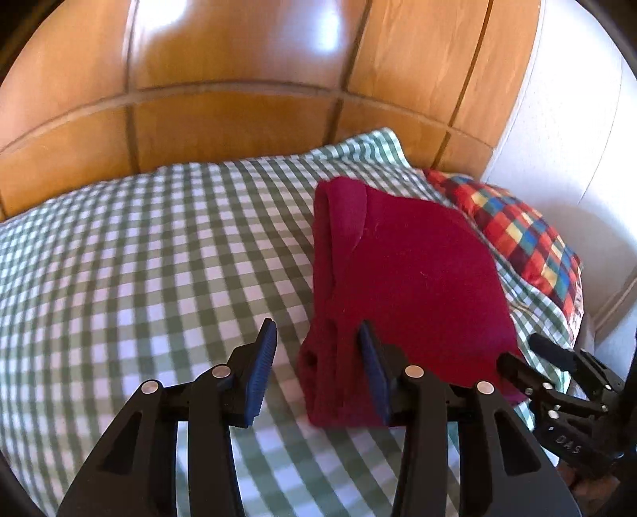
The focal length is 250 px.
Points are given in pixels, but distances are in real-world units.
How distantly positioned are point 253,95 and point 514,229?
53.0 centimetres

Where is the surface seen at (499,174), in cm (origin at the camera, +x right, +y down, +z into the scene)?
(78.3, -40.0, 80.2)

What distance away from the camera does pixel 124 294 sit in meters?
0.166

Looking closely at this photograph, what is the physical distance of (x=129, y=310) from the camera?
15.8 cm

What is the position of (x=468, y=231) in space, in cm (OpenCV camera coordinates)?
(17.3, -4.0, 24.5)

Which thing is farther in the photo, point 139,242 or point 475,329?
point 139,242

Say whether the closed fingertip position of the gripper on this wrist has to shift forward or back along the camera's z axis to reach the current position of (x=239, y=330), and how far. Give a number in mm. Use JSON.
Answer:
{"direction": "forward", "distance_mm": 46}

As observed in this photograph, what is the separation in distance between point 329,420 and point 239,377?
0.268ft

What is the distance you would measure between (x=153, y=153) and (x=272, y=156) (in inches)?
9.06

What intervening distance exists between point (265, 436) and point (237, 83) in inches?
18.42

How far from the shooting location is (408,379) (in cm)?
7.0

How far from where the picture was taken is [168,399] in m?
0.060

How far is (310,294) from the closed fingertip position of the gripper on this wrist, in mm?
88

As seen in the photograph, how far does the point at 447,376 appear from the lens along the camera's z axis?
0.125m

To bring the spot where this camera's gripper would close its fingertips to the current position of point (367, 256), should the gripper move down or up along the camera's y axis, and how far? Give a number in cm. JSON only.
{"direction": "up", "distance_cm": 4.2}

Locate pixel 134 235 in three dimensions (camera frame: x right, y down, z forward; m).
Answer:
(-0.204, -0.034, 0.215)

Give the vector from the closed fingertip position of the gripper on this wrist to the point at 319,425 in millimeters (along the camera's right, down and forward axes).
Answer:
(1, 65, 0)

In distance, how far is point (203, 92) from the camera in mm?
298

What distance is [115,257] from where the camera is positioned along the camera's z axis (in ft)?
0.619

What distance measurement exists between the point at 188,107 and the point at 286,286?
35.1cm

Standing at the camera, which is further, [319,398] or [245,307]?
[245,307]

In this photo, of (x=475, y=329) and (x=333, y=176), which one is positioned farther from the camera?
(x=333, y=176)

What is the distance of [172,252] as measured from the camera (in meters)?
0.213

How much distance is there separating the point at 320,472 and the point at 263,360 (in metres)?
0.103

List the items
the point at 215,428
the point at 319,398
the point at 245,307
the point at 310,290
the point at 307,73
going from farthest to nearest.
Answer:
the point at 307,73
the point at 310,290
the point at 245,307
the point at 319,398
the point at 215,428

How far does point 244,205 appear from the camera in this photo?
288mm

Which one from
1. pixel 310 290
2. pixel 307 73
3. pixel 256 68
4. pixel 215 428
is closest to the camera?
pixel 215 428
